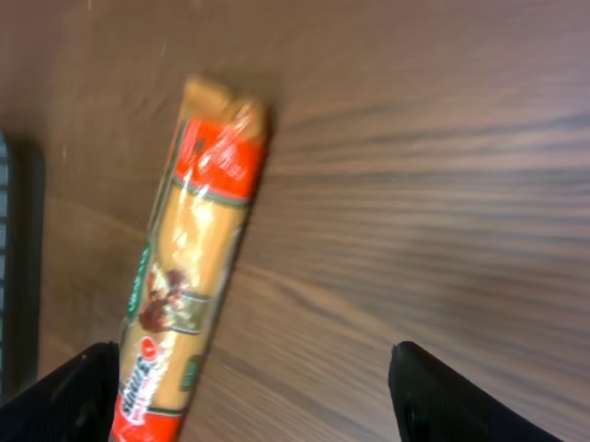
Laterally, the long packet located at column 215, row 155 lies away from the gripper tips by 2.6 centimeters to the left.
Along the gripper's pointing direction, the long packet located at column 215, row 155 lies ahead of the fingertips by 19.2 centimeters.
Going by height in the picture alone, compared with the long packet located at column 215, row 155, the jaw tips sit lower.
